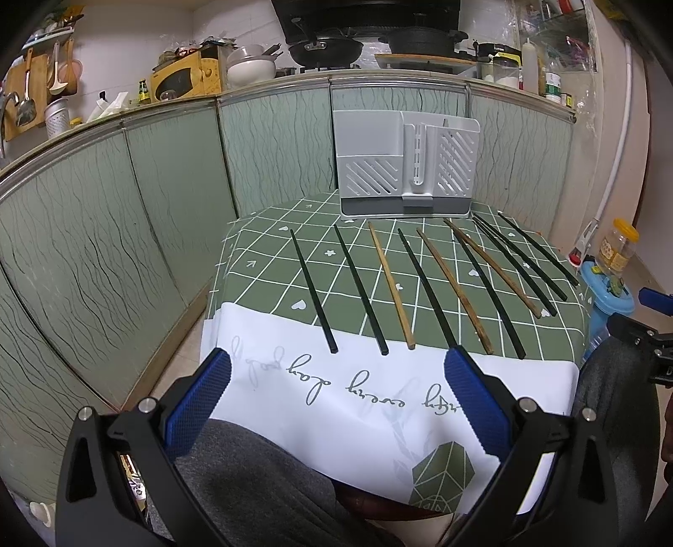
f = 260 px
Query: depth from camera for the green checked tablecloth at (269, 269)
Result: The camera is 33.3 centimeters from the green checked tablecloth at (269, 269).
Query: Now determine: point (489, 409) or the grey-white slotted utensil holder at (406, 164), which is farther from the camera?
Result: Looks like the grey-white slotted utensil holder at (406, 164).
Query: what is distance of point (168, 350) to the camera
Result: Point (168, 350) sits about 71.4 centimeters away.
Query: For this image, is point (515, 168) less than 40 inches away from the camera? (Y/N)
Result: Y
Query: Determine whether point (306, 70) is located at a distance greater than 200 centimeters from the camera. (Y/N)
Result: N
